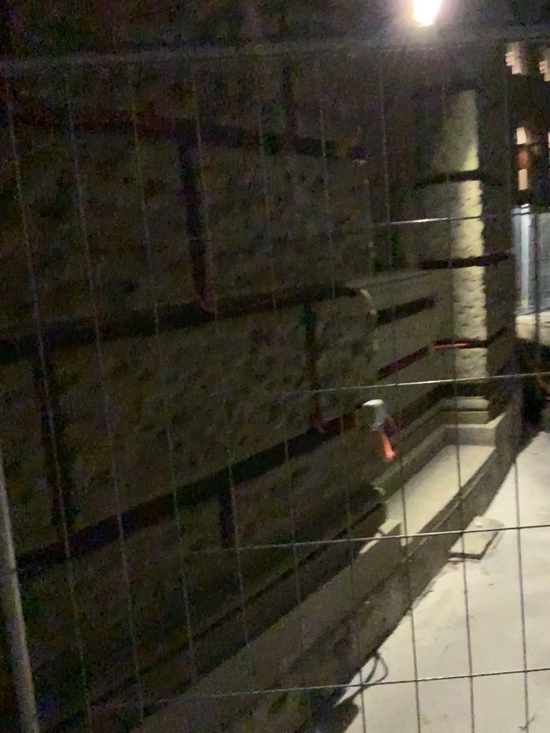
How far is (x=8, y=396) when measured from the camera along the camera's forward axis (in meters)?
1.80

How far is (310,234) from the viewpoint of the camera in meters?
2.83

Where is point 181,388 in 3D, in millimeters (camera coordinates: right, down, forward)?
(-261, 63, 2275)

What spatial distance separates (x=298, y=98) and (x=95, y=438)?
1.52 meters

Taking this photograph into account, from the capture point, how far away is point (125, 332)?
216 centimetres

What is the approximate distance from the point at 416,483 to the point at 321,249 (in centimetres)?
172

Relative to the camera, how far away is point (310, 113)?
115 inches

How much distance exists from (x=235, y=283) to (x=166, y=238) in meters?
0.38

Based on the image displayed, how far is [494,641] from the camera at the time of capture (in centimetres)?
312

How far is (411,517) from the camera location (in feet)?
12.3

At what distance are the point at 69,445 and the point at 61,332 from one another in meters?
0.27

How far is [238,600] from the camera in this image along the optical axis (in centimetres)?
184

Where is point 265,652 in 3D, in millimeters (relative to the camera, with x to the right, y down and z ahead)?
(-33, 937, 2621)

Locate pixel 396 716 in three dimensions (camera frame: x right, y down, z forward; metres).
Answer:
(0.40, 1.15, 2.61)

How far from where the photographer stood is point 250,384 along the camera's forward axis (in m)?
2.54

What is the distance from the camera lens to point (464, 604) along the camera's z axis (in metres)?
2.39
